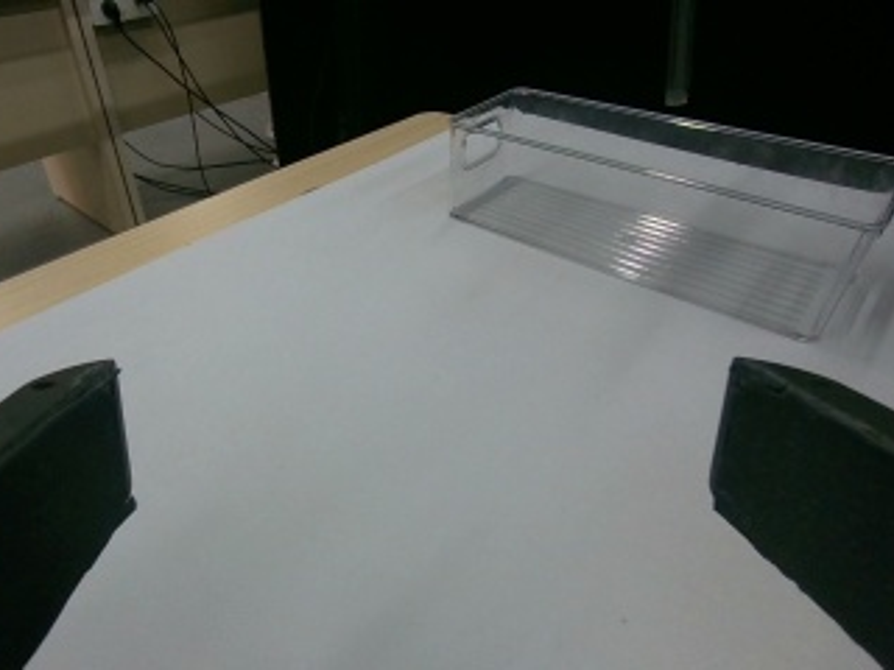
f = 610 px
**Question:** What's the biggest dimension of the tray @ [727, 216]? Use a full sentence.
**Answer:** A ruler laid along the tray @ [727, 216] would read about 9.8 in.

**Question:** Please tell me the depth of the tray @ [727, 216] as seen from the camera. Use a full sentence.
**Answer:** Relative to the camera, the tray @ [727, 216] sits at a depth of 13.2 in.

